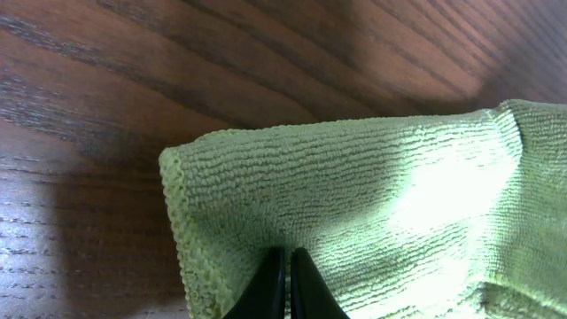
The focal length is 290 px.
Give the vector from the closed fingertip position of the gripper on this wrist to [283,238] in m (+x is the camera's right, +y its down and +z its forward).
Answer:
(0.000, -0.007, 0.001)

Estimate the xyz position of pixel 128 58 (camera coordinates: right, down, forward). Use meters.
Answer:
(-0.040, -0.026, 0.072)

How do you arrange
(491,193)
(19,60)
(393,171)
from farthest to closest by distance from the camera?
(491,193)
(393,171)
(19,60)

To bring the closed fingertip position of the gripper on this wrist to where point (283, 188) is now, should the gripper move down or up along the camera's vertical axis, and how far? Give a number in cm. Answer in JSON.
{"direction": "up", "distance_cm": 2.5}

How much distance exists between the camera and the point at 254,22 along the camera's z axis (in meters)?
0.086

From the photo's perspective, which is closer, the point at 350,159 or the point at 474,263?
the point at 350,159

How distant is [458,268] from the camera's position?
0.144m

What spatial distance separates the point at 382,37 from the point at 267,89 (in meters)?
0.053

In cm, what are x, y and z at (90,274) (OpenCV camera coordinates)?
(-5.3, 3.1, 7.7)

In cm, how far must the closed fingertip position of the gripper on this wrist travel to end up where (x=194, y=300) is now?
2.9

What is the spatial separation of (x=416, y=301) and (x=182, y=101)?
0.435 ft

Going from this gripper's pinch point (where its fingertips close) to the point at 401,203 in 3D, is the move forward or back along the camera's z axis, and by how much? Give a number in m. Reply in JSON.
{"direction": "forward", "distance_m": 0.019}

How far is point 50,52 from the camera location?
65 millimetres

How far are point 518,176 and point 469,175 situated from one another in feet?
0.146

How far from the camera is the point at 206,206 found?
81 millimetres

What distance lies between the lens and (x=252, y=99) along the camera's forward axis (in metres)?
0.090

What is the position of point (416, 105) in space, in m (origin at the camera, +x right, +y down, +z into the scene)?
(0.057, -0.024, 0.125)

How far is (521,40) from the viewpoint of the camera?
0.156 meters

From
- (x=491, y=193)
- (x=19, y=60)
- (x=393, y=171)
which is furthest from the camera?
(x=491, y=193)

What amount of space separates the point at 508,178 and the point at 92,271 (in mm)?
179

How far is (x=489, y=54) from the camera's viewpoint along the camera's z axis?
144 millimetres

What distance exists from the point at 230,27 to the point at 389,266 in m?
0.109

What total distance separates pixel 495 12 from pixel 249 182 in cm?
15.0

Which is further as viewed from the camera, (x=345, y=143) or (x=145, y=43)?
(x=345, y=143)

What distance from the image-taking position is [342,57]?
10.3 cm

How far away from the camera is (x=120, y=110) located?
0.073 meters

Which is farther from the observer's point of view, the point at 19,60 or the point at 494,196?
the point at 494,196
